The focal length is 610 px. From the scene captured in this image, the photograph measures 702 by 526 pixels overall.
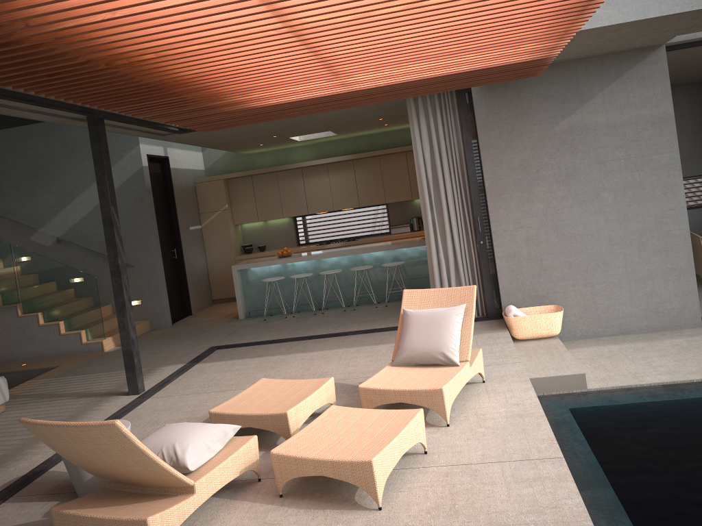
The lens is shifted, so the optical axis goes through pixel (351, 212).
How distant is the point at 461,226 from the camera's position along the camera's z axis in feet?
25.2

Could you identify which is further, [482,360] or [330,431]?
[482,360]

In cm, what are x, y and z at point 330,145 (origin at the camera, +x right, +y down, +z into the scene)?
(-41, -137, 1240)

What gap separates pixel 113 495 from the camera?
3497 mm

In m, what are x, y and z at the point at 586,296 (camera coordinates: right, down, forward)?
(2.77, 1.00, 7.12)

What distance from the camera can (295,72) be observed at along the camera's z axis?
479 centimetres

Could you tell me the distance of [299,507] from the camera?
3.50m

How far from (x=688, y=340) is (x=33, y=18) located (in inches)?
264

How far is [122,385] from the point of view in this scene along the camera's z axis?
22.3ft

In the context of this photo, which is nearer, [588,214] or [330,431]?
[330,431]

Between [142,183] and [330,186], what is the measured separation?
3588 mm

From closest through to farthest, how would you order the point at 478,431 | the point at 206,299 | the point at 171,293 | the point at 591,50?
1. the point at 478,431
2. the point at 591,50
3. the point at 171,293
4. the point at 206,299

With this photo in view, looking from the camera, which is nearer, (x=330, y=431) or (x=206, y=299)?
(x=330, y=431)

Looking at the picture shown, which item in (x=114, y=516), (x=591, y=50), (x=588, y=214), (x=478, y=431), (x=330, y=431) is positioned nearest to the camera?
(x=114, y=516)

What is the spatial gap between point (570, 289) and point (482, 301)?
3.53 ft

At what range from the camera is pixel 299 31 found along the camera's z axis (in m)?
3.66

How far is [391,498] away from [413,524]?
312mm

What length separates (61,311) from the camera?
358 inches

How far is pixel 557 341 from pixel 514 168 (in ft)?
6.70

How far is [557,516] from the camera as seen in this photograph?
3038 millimetres

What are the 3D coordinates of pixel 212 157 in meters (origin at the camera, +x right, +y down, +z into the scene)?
(-2.93, -1.16, 12.80)

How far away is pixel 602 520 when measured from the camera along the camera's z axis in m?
3.47

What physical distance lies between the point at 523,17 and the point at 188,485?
11.7 ft
